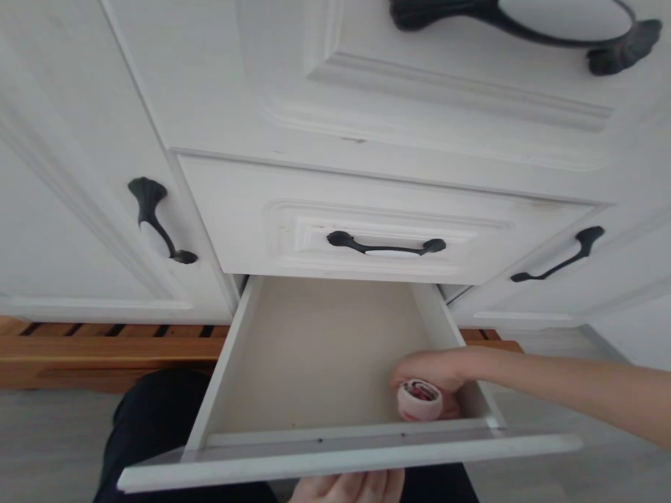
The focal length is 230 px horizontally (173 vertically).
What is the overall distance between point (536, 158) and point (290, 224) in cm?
22.3

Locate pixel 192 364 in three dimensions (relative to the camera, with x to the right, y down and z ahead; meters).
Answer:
(-0.275, 0.290, 0.452)

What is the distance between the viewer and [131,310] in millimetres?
404

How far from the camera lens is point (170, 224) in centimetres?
23.3

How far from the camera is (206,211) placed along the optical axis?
21.8cm

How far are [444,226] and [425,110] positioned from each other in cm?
15.0

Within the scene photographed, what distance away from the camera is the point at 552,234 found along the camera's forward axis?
26.0 centimetres

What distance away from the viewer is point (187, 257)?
27.2 centimetres

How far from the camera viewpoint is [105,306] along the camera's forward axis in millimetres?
381

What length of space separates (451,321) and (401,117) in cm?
41.5

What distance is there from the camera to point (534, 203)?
215 mm

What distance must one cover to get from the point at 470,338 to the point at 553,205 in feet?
1.829

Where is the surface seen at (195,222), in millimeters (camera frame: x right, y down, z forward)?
(-140, -39, 232)

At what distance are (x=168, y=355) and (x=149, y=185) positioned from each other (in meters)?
0.470

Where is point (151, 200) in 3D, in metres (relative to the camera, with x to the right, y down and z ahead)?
(-0.151, -0.056, 0.191)

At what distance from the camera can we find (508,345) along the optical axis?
56.2 cm

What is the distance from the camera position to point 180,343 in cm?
48.8
